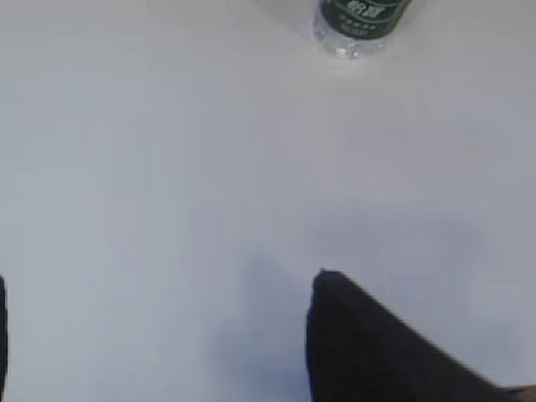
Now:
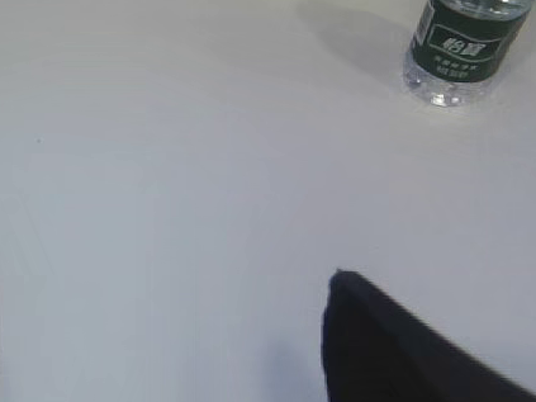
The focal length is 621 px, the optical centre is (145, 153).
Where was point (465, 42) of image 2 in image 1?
[366, 5]
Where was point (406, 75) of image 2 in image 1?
[314, 25]
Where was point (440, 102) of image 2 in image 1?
[342, 55]
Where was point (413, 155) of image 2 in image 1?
[313, 107]
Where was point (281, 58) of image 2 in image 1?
[200, 3]
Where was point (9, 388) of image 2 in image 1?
out of view
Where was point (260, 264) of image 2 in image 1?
[168, 212]
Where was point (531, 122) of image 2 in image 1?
[421, 76]
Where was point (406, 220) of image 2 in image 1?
[300, 170]
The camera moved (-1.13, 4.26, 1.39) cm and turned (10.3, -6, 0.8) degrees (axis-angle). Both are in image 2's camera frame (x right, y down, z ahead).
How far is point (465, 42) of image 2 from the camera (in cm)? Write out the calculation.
Same point in image 1: (366, 5)
Lens distortion: small
Corrected for the turn = (366, 5) rotated by (-10.3, 6, -0.8) degrees = (434, 112)
Shift in y = 112 - 42 = 70 px
Pixels from centre = 112 - 153 = -41 px
Depth = (focal length * move down - pixels from centre * move ahead) / shift = (621 * 4.26 - (-41) * 1.39) / 70 = (2645.46 - (-56.99)) / 70 = 2702.45 / 70 = 38.6 cm
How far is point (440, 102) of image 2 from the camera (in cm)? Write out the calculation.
Same point in image 1: (342, 55)
Lens distortion: small
Corrected for the turn = (342, 55) rotated by (-10.3, 6, -0.8) degrees = (413, 163)
Shift in y = 163 - 102 = 61 px
Pixels from centre = 163 - 153 = 10 px
Depth = (focal length * move down - pixels from centre * move ahead) / shift = (621 * 4.26 - 10 * 1.39) / 61 = (2645.46 - 13.9) / 61 = 2631.56 / 61 = 43.1 cm
